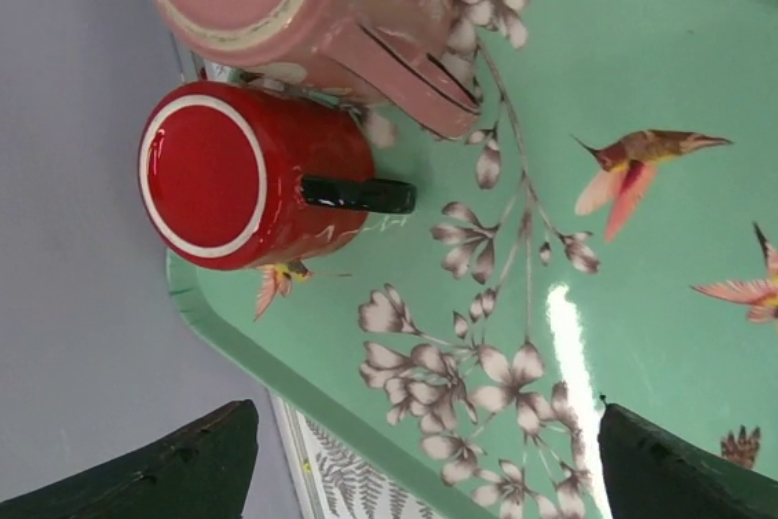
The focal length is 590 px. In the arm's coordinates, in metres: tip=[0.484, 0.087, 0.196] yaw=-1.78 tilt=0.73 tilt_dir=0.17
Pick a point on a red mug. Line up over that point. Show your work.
Red mug: pixel (245, 172)
Going straight down, the gripper lands at: (533, 306)
Error right in the image ≈ -0.110 m
Error up in the image ≈ 0.065 m
Image right, in the arm's axes = (cos(yaw), sin(yaw)) = (cos(-1.78), sin(-1.78)) = (-0.208, -0.978)
Image up, in the arm's axes = (-sin(yaw), cos(yaw)) = (0.978, -0.208)
Move = error right × image right + error up × image up = -0.110 × (-0.208, -0.978) + 0.065 × (0.978, -0.208) = (0.086, 0.094) m
New position = tip + move = (0.484, 0.087) + (0.086, 0.094) = (0.570, 0.181) m
Distance to move = √(0.086² + 0.094²) = 0.127 m
Lined up before the move (within 0.02 m)? 0.127 ≥ 0.02, so no
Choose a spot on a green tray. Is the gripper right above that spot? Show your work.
Green tray: pixel (701, 315)
Going straight down, the gripper lands at: (533, 306)
Error right in the image ≈ 0.082 m
Error up in the image ≈ -0.001 m
Image right, in the arm's axes = (cos(yaw), sin(yaw)) = (cos(-1.78), sin(-1.78)) = (-0.208, -0.978)
Image up, in the arm's axes = (-sin(yaw), cos(yaw)) = (0.978, -0.208)
Move = error right × image right + error up × image up = 0.082 × (-0.208, -0.978) + (-0.001) × (0.978, -0.208) = (-0.018, -0.080) m
New position = tip + move = (0.484, 0.087) + (-0.018, -0.080) = (0.466, 0.007) m
Distance to move = √((-0.018)² + (-0.080)²) = 0.082 m
Lined up (within 0.02 m)? 0.082 ≥ 0.02, so no
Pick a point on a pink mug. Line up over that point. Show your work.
Pink mug: pixel (313, 35)
Going straight down, the gripper lands at: (533, 306)
Error right in the image ≈ -0.061 m
Error up in the image ≈ 0.109 m
Image right, in the arm's axes = (cos(yaw), sin(yaw)) = (cos(-1.78), sin(-1.78)) = (-0.208, -0.978)
Image up, in the arm's axes = (-sin(yaw), cos(yaw)) = (0.978, -0.208)
Move = error right × image right + error up × image up = -0.061 × (-0.208, -0.978) + 0.109 × (0.978, -0.208) = (0.119, 0.037) m
New position = tip + move = (0.484, 0.087) + (0.119, 0.037) = (0.603, 0.124) m
Distance to move = √(0.119² + 0.037²) = 0.125 m
Lined up before the move (within 0.02 m)? 0.125 ≥ 0.02, so no
